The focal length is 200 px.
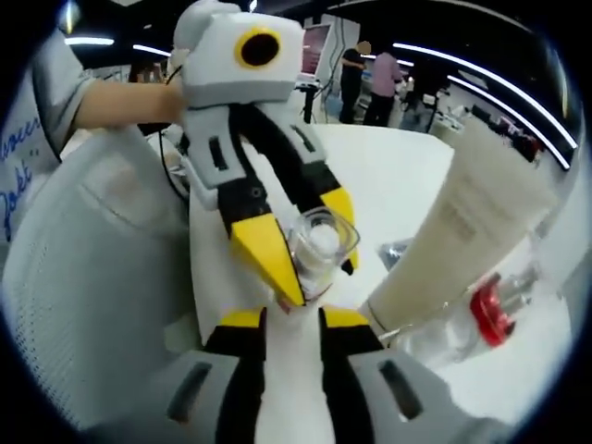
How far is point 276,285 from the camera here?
89mm

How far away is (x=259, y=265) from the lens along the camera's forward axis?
0.09 meters

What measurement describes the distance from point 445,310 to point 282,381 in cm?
14.0

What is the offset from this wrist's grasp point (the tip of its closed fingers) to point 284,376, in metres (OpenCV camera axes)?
(-0.020, 0.078, 0.001)

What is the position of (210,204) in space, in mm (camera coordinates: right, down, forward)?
(-43, -8, 93)

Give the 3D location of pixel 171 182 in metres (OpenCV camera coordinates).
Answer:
(-0.191, -0.060, 0.255)

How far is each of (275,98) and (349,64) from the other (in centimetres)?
316.5

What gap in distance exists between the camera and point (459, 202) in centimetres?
6.9

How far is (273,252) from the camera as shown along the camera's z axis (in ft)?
0.29

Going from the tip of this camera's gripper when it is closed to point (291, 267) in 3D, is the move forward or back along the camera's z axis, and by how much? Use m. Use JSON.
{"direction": "back", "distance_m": 0.039}

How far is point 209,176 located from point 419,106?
2.46 meters

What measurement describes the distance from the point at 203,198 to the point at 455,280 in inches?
5.49

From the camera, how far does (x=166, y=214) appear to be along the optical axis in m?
0.23

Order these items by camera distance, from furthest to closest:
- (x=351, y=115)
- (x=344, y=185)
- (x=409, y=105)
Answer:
(x=351, y=115), (x=409, y=105), (x=344, y=185)

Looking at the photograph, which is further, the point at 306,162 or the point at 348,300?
the point at 348,300

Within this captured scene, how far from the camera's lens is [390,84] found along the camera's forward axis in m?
1.80

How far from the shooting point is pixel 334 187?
0.11 metres

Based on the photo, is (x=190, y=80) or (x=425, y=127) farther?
(x=425, y=127)

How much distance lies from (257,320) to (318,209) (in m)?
0.07

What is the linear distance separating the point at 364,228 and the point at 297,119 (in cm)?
18.5

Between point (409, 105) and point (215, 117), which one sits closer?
point (215, 117)

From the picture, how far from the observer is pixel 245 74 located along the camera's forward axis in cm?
9.0

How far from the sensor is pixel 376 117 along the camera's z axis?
2.28 metres

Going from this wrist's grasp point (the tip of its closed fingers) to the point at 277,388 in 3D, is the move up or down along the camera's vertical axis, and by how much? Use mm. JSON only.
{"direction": "down", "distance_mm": 86}

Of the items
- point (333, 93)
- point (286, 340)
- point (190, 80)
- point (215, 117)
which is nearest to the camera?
point (190, 80)

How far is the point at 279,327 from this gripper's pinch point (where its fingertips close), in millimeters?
61

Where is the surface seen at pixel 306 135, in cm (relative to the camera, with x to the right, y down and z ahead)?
(0.8, -5.9, 12.5)
